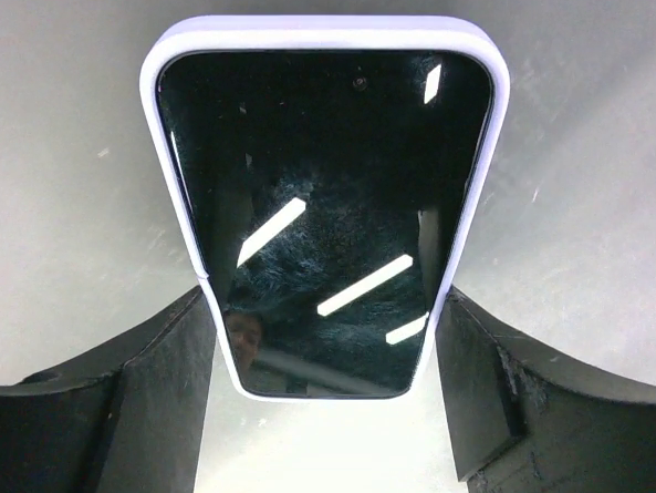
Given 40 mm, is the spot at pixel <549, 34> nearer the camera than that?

no

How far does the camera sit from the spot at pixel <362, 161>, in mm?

96 mm from the camera.

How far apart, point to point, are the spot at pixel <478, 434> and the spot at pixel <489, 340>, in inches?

The distance is about 1.0 in.

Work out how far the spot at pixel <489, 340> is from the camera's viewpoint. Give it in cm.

9.5 cm from the camera.

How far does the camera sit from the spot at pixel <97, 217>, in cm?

Its depth is about 13.7 cm.

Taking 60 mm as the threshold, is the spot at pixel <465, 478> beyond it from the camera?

yes

